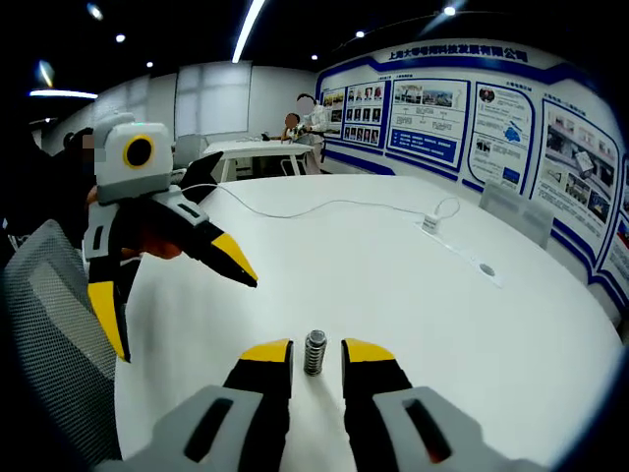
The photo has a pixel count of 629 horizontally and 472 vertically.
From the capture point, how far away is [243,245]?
12.89 inches

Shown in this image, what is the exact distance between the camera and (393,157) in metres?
2.573

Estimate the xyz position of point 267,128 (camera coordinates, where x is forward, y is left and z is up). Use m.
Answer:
(3.985, 1.115, 2.543)

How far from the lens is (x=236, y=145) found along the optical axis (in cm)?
222.5

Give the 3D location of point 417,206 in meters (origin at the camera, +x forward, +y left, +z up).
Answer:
(0.595, -0.312, 0.118)

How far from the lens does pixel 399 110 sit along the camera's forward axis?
221.2 centimetres

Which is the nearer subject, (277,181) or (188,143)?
(277,181)

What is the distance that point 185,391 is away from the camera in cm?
11.8

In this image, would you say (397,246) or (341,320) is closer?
(341,320)

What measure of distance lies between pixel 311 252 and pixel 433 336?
0.716ft

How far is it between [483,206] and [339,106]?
358.4cm

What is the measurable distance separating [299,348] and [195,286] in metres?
0.159

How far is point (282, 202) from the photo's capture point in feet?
1.665

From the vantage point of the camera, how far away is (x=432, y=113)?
1.789 metres

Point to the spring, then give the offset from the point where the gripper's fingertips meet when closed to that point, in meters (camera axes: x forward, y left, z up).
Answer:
(314, 350), offset (0.001, 0.006, -0.010)

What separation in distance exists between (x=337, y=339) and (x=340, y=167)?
3.948m

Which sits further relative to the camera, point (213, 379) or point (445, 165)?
point (445, 165)

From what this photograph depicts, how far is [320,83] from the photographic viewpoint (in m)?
3.706
